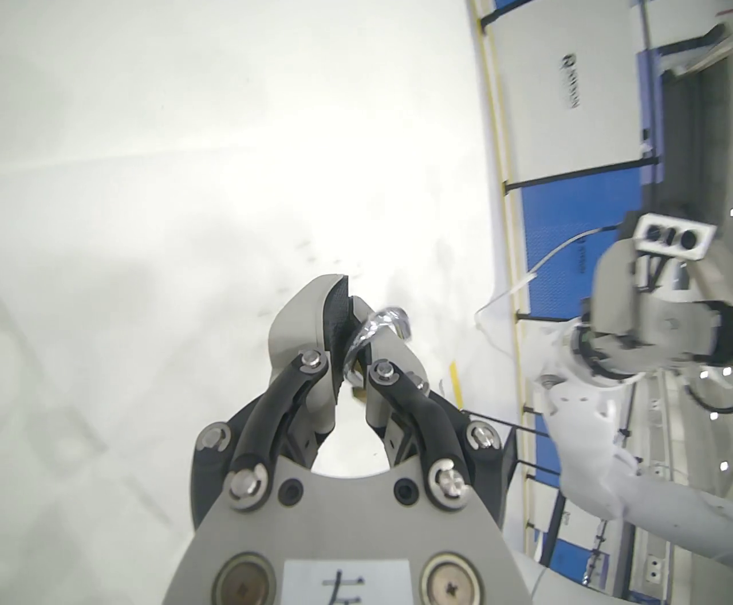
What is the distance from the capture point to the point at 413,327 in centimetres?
34.8

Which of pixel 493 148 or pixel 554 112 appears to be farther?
pixel 493 148

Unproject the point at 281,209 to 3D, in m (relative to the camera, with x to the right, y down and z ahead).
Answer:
(-0.053, -0.066, 0.195)

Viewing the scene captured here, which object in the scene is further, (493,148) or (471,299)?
(493,148)

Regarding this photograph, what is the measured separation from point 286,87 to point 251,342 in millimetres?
183

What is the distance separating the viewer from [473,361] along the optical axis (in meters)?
2.456

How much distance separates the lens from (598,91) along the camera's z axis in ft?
6.077

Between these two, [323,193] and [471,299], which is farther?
[471,299]

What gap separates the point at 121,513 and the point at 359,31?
0.401m

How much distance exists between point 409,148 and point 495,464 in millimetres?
325

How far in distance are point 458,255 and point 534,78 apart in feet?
8.922

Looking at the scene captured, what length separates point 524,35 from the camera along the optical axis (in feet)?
6.590

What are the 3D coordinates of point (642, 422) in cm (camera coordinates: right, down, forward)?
(277.2, 115.9, 242.1)

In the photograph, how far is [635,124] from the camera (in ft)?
5.917

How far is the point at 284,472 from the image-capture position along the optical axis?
0.211ft

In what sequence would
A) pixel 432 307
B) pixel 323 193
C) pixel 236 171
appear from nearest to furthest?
pixel 236 171, pixel 323 193, pixel 432 307

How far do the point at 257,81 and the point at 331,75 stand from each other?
0.248 feet

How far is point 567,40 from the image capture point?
1.844 meters

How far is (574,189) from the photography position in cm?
225.0

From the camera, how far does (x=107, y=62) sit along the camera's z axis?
4.63 inches

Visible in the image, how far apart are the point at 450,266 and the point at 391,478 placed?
0.392m

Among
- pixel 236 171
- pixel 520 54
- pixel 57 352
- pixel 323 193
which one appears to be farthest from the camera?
pixel 520 54

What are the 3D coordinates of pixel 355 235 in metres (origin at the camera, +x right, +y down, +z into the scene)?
(-0.001, -0.062, 0.254)
